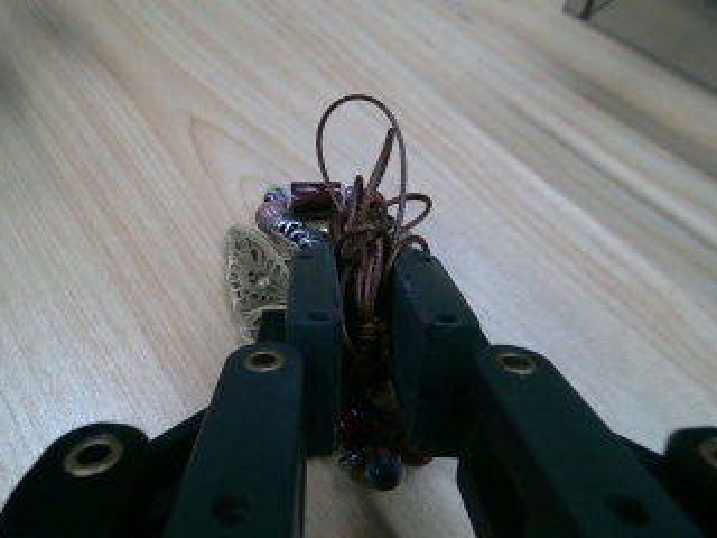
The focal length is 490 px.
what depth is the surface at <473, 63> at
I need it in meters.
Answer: The surface at <473, 63> sits about 0.168 meters away.
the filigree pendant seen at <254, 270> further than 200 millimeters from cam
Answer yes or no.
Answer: no
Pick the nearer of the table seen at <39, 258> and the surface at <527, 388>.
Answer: The surface at <527, 388> is closer.
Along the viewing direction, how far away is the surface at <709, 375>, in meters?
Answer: Around 0.113 meters.
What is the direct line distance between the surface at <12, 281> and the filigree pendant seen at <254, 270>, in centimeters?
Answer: Roughly 6.7 centimeters in a straight line.
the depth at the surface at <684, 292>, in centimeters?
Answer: Depth: 12.4 centimeters.
